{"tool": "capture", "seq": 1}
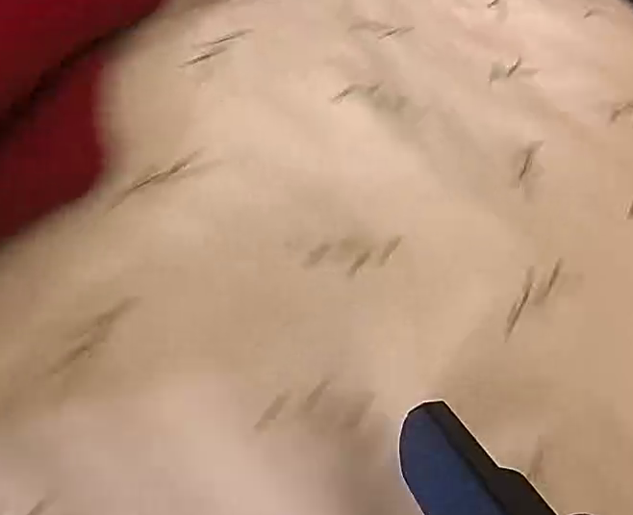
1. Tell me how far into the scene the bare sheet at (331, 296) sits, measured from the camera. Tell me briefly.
About 154 mm.
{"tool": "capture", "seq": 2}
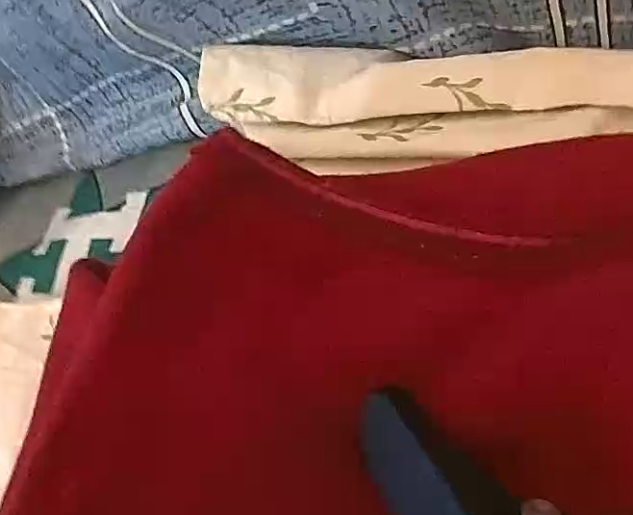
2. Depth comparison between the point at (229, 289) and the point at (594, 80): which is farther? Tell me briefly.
Farther: the point at (594, 80)
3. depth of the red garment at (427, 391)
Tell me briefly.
The red garment at (427, 391) sits about 117 mm away.
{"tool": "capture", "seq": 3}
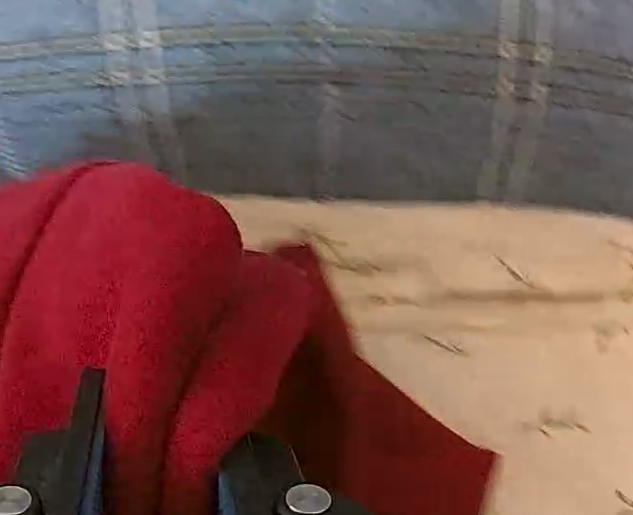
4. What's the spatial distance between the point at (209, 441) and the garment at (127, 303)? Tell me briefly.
About 28 mm, straight-line.
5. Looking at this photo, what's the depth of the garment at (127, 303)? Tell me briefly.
Somewhere near 98 mm.
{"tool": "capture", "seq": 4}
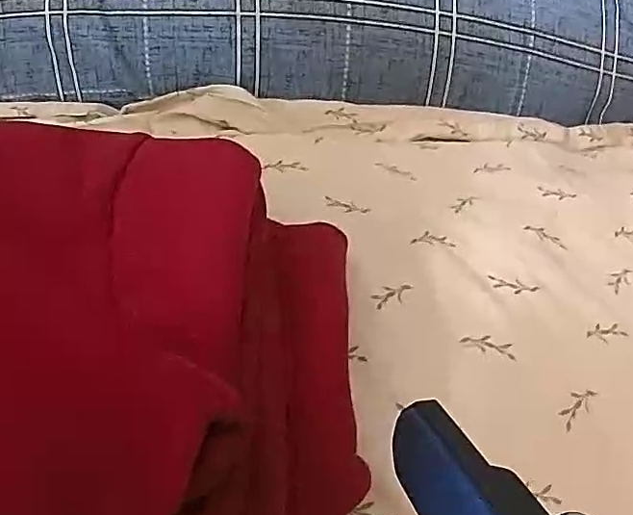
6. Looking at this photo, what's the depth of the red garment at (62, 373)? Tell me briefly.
It's roughly 163 mm from the lens.
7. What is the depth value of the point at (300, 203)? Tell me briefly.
Approximately 347 mm.
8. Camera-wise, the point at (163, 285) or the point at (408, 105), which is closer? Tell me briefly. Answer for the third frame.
The point at (163, 285) is closer.
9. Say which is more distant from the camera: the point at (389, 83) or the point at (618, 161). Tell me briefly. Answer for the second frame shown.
I'd go with the point at (389, 83).
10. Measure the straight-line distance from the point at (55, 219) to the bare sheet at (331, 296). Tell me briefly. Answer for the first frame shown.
Roughly 77 mm in a straight line.
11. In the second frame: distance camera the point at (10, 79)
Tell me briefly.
Roughly 230 mm.
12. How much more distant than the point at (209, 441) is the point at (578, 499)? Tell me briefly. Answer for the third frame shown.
The point at (578, 499) sits 92 mm further back.
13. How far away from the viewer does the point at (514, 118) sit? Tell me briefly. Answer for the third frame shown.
The depth is 231 mm.
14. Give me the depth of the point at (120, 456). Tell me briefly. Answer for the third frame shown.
It's 86 mm away.
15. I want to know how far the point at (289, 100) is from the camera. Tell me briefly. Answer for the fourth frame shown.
I'd estimate 452 mm.
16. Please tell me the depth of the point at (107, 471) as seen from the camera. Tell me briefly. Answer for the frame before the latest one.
I'd estimate 85 mm.
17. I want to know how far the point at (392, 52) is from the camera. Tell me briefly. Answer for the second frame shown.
About 167 mm.
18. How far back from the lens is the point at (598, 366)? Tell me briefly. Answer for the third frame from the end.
It's about 107 mm away.
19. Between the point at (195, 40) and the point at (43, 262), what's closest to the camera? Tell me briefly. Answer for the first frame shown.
The point at (43, 262) sits closer.
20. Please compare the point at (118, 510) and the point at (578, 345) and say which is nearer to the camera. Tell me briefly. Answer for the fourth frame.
I'd say the point at (118, 510).
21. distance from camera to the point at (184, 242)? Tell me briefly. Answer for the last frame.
Somewhere near 220 mm.
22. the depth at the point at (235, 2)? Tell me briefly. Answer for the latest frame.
416 mm.
